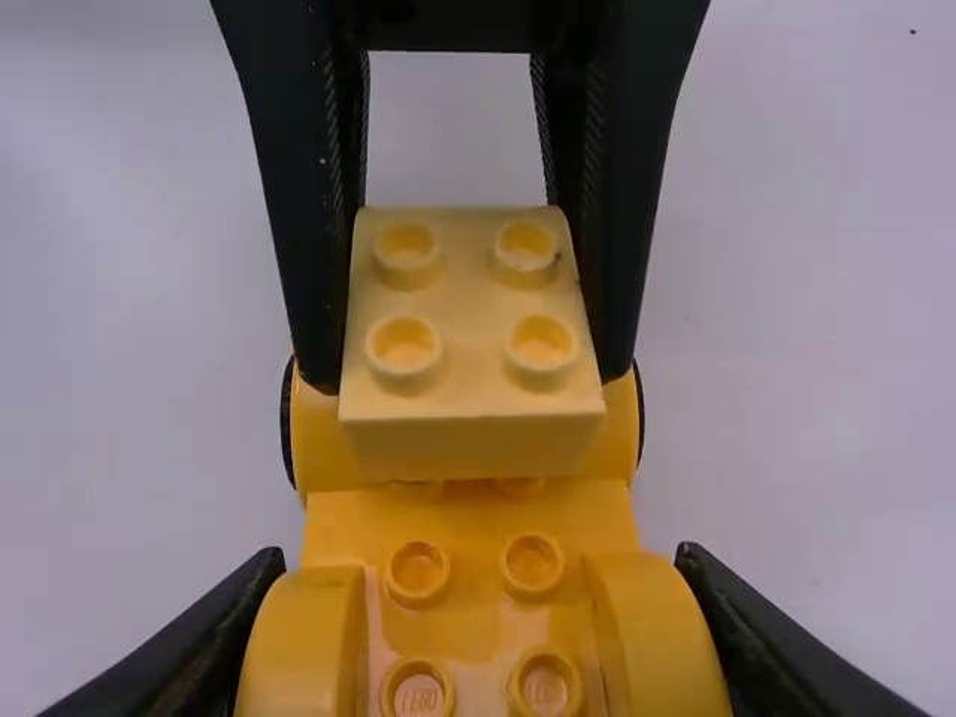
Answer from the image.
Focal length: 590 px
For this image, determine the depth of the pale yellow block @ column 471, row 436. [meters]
0.074 m
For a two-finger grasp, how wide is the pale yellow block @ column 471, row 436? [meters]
0.032 m
